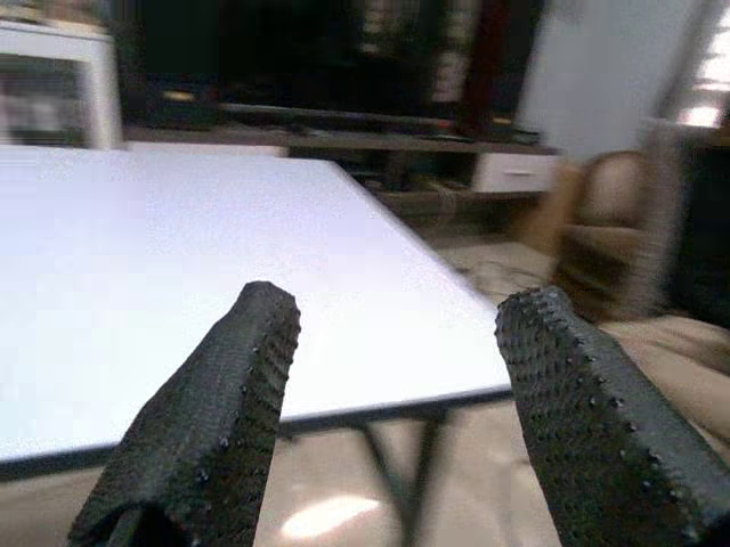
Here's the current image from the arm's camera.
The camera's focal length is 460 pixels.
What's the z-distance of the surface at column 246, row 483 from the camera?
6.1 cm
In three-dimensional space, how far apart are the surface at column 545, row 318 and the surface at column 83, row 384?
28.3 cm
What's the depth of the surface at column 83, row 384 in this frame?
27.4 cm
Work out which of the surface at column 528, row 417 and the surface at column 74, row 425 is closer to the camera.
the surface at column 528, row 417
